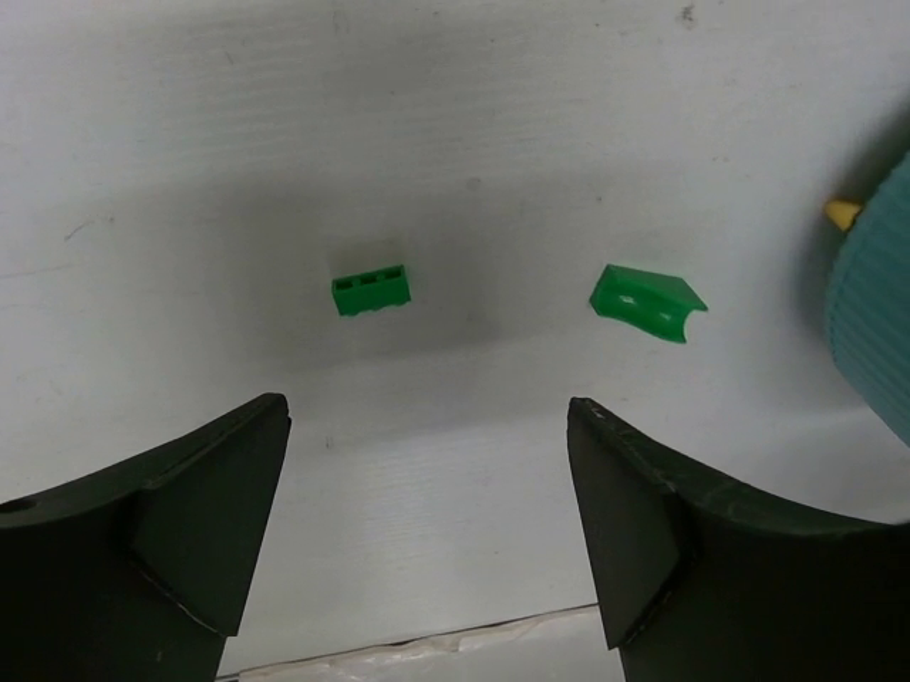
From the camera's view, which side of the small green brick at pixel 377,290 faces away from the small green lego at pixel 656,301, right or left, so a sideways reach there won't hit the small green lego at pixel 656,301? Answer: left
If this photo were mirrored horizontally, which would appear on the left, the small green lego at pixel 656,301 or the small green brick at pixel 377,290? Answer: the small green lego
